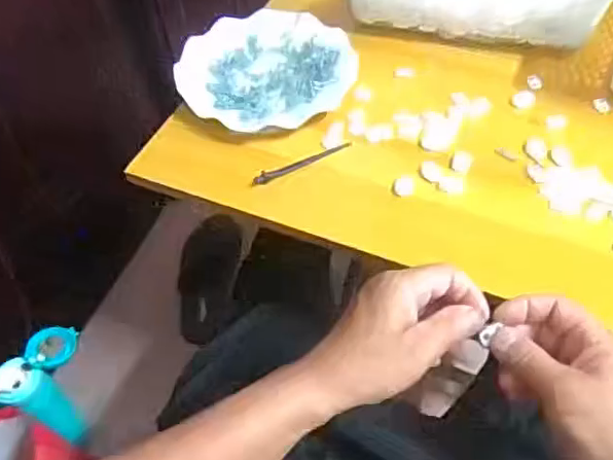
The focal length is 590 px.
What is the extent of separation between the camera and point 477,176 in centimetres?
54.5

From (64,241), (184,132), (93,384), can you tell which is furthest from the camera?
(93,384)

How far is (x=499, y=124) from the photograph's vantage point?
0.581 meters

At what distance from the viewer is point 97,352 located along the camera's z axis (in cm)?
99.8

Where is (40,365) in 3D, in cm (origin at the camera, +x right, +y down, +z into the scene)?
(-34.5, 17.7, 76.7)

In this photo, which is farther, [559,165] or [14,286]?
[14,286]

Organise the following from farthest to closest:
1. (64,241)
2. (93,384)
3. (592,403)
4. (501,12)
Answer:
(93,384) > (64,241) > (501,12) > (592,403)

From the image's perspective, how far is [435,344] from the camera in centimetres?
37.8

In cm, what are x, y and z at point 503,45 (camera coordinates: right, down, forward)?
(21.3, -19.8, 64.3)

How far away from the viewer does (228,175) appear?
55.2 cm

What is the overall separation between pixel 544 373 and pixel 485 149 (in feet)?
0.852

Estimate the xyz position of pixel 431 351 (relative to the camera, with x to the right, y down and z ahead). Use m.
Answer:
(0.081, 0.078, 0.376)

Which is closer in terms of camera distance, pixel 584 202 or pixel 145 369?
pixel 584 202

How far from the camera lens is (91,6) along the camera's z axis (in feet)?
2.664

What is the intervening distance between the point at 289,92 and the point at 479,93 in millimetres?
197

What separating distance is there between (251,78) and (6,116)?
0.325m

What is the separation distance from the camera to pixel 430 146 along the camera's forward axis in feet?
1.872

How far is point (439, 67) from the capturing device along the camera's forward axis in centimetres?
63.9

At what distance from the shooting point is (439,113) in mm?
595

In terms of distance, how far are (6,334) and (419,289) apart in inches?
25.70

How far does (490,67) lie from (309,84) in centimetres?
19.6

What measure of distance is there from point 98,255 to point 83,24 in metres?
0.350

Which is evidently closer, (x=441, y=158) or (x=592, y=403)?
(x=592, y=403)
